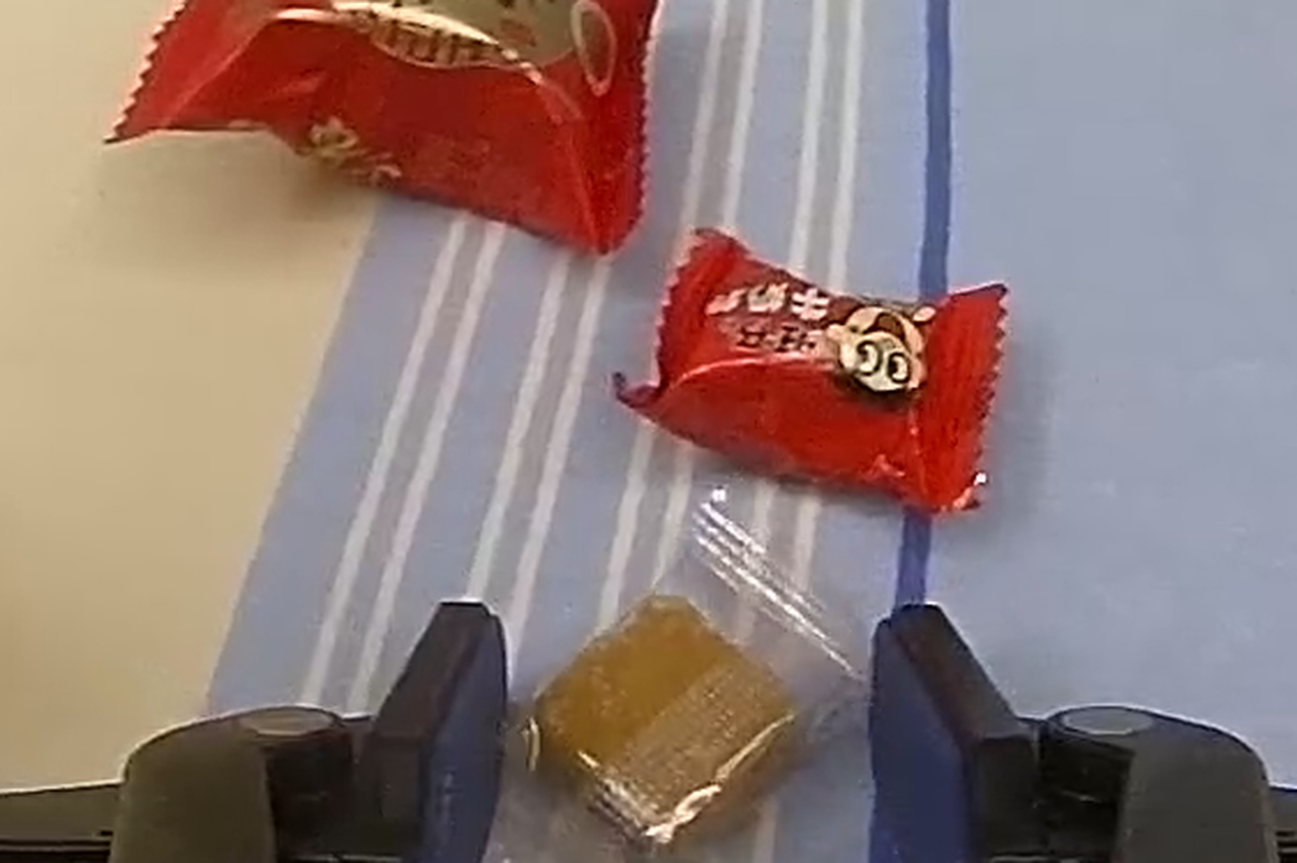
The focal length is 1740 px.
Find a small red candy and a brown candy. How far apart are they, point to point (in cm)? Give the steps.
Small red candy: at (822, 377), depth ≈ 18.5 cm
Brown candy: at (661, 723), depth ≈ 16.6 cm
Gap across the image ≈ 3.7 cm
Depth gap = 18.5 - 16.6 = 1.9 cm
Distance = √(gap across the image² + depth gap²) = √(3.7² + 1.9²) = 4.2 cm
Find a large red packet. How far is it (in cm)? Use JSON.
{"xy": [418, 61], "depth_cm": 21.0}
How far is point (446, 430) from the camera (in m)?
0.202
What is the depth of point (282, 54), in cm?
20.7
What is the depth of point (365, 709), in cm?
17.6
